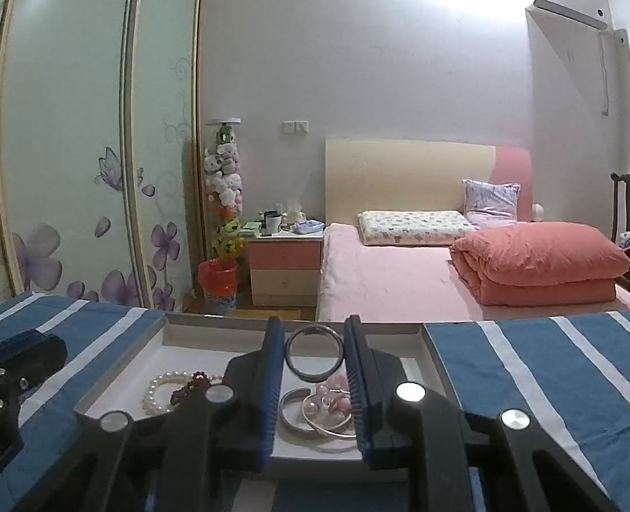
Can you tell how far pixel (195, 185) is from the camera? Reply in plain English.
2.24 meters or so.

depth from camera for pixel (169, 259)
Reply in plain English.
Around 1.91 meters.

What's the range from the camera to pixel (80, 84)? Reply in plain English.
1.02 meters, roughly.

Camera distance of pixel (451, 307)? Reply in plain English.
1.17 meters.

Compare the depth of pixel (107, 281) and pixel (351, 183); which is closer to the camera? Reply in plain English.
Pixel (107, 281), by the look of it.

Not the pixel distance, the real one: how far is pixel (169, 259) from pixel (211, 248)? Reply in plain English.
Looks like 0.48 meters.

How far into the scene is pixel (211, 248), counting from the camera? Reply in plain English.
Depth: 2.37 meters.

